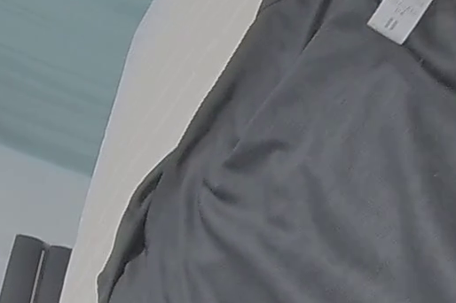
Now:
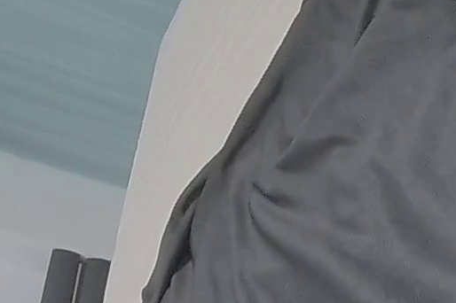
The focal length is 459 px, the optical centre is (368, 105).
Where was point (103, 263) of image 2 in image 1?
[64, 251]
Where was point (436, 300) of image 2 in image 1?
[342, 293]
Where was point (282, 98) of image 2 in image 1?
[234, 102]
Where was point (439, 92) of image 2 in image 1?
[363, 108]
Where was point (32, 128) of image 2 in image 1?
[1, 112]
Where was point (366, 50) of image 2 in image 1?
[308, 63]
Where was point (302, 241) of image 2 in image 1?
[240, 235]
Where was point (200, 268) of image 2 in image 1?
[152, 256]
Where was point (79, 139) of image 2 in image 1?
[47, 126]
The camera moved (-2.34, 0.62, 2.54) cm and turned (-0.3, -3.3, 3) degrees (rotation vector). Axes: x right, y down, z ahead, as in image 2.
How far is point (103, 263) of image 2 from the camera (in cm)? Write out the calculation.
Same point in image 1: (64, 251)
Lens distortion: too large to triangulate
Depth by eye ~ 215.0 cm
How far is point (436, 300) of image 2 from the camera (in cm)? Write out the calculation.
Same point in image 1: (342, 293)
Lens distortion: too large to triangulate
Depth by eye ~ 17.6 cm
